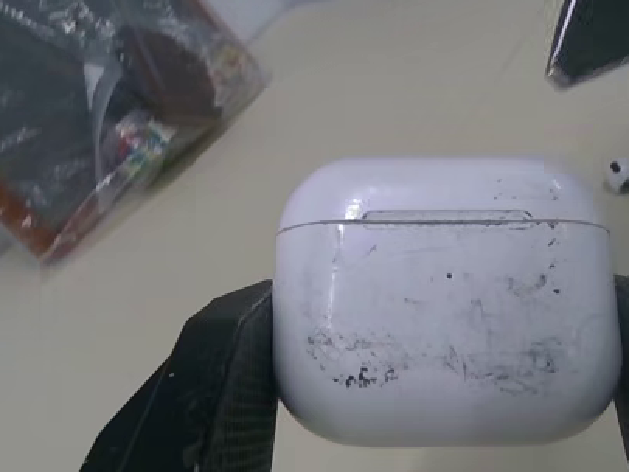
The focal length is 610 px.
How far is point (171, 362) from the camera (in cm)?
7.3
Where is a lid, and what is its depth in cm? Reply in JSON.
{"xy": [365, 190], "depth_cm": 9.1}
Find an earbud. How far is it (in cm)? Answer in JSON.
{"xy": [623, 174], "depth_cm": 29.0}
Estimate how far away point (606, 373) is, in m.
0.084
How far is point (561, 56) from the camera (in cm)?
13.0
